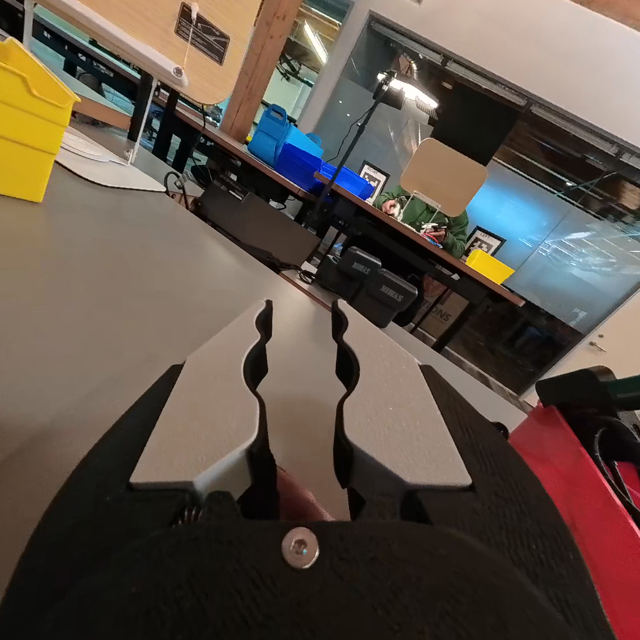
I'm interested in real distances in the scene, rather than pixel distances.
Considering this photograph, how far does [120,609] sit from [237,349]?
0.067 m

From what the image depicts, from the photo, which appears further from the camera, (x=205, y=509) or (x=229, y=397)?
(x=229, y=397)

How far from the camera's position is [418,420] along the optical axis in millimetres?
77

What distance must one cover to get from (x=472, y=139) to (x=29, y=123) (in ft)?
5.159

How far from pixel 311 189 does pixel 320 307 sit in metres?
1.567

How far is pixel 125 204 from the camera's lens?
1.299ft

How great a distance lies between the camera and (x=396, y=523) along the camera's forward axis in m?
0.053

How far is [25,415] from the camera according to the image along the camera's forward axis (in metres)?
0.136

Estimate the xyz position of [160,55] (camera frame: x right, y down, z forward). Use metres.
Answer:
(-0.217, -0.351, 0.422)

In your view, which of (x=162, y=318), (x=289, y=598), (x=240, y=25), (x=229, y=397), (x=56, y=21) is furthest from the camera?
(x=56, y=21)

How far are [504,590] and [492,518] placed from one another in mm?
14

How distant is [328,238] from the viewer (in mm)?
4048

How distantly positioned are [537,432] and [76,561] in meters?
0.289

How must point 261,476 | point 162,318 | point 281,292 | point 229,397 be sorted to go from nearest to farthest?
point 229,397 → point 261,476 → point 162,318 → point 281,292

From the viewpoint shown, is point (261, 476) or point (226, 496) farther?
point (261, 476)

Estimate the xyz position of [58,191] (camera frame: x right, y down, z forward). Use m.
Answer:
(-0.285, -0.137, 0.329)

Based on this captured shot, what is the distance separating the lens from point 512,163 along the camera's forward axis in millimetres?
3359

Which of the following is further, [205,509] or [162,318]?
[162,318]

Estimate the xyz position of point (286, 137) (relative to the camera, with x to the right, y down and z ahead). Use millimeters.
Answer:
(-223, -1132, 2001)

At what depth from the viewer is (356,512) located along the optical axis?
190mm

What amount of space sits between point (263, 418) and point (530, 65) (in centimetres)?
427.4

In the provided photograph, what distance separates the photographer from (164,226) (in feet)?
1.342

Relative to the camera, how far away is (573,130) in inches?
124.68
